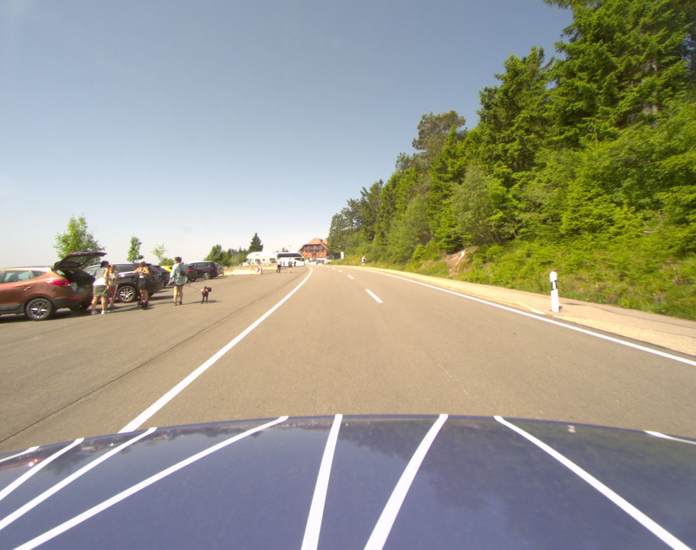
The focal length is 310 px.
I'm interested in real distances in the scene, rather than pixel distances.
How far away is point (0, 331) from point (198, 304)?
206 inches

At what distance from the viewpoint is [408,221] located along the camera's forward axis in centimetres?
3473

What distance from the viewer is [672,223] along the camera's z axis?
10316 millimetres

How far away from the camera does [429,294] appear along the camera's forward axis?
1321 centimetres

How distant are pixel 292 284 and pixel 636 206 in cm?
1698

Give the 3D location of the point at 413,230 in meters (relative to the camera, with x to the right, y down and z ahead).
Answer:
(7.15, -4.97, 34.04)

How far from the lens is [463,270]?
21153mm

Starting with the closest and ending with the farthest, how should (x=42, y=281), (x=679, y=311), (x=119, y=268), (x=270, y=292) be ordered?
(x=679, y=311), (x=42, y=281), (x=119, y=268), (x=270, y=292)

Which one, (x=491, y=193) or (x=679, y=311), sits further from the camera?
(x=491, y=193)

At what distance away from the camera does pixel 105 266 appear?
390 inches

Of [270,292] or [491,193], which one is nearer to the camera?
[270,292]

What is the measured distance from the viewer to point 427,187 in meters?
38.3

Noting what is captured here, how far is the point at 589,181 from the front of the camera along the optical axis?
13644 mm

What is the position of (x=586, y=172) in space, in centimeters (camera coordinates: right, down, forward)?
(1045, -454, 1372)

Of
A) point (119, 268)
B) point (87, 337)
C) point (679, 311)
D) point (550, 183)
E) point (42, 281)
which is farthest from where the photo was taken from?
point (550, 183)

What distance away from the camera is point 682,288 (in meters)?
8.50

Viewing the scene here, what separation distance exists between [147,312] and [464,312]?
34.2 ft

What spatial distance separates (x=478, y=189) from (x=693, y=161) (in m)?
11.1

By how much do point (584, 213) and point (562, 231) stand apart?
53.9 inches

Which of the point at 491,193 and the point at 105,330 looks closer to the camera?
the point at 105,330

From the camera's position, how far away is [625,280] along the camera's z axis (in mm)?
10073

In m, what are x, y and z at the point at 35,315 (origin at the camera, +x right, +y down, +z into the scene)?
(-9.19, 1.17, 8.94)

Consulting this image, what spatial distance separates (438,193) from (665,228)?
77.7 feet
